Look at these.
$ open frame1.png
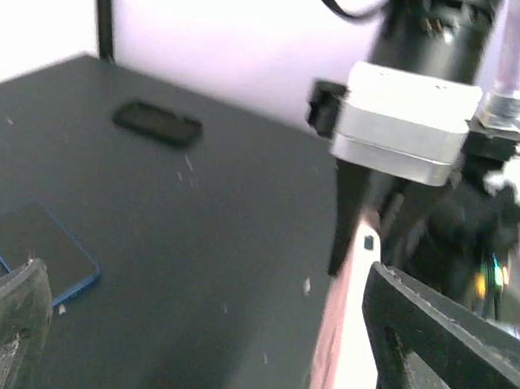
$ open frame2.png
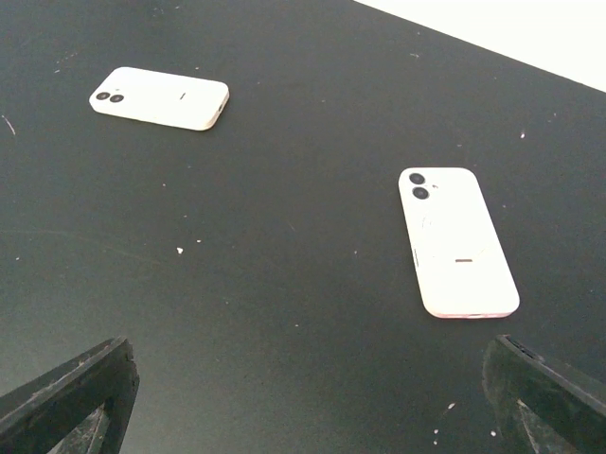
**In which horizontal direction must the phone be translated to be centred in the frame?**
Left.

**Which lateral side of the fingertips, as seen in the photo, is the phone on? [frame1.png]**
Left.

